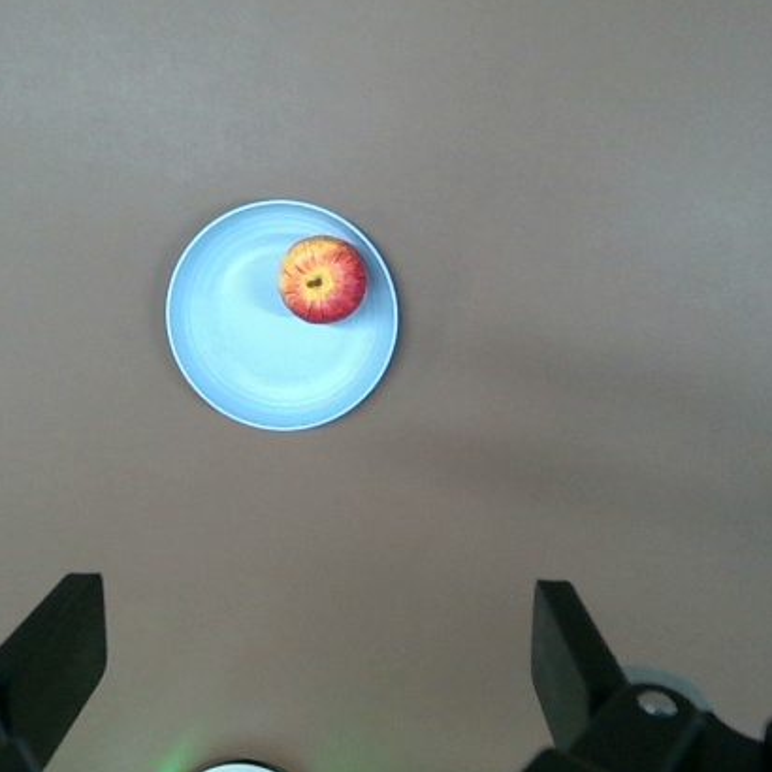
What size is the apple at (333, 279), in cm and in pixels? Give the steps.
Physical span ~ 7.0 cm
Edge pixels: (279, 279), (366, 279)
Span in pixels = 366 - 279 = 87 px
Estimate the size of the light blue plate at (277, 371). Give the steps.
Physical span ~ 20.1 cm
Edge pixels: (200, 233), (365, 398)
Span in pixels = sqrt((365 - 200)**2 + (398 - 233)**2) = 233 px
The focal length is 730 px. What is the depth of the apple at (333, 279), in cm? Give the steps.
Distance from the camera = focal length * physical span / span in pixels = 730 * 7.0 / 87 = 58.7 cm
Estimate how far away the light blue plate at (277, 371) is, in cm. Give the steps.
Distance from the camera = focal length * physical span / span in pixels = 730 * 20.1 / 233 = 63.0 cm
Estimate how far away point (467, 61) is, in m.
0.614
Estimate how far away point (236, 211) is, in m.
0.619
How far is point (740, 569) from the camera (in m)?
0.688
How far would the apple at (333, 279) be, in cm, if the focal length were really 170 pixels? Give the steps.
Distance from the camera = focal length * physical span / span in pixels = 170 * 7.0 / 87 = 13.7 cm
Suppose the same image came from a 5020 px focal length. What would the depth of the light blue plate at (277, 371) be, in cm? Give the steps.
Distance from the camera = focal length * physical span / span in pixels = 5020 * 20.1 / 233 = 433.1 cm
